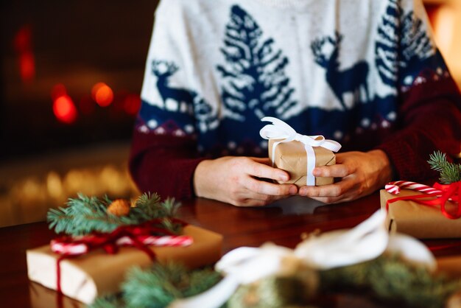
Estimate depth: the white ribbon on gift at 293,135. Give it in cm. Roughly is fine.
=> 131 centimetres from the camera.
Estimate depth: the small kraft gift box at 298,152. Give it in cm. Roughly is fine.
=> 129 centimetres from the camera.
Estimate depth: the kraft paper wrapping at 115,265. Give it in cm. Roughly is fine.
=> 96 centimetres from the camera.
Estimate depth: point 404,144. Give it in cm. Roughly is fine.
=> 154 centimetres from the camera.
Estimate depth: point 345,237. Give it in cm. Roughly is fine.
=> 88 centimetres from the camera.
Estimate depth: point 418,105. Give it in cm. Roughly is fine.
=> 175 centimetres from the camera.
Estimate the distance from the camera to point 241,241. Give it in cm. Roughly is fine.
=> It's 114 centimetres away.
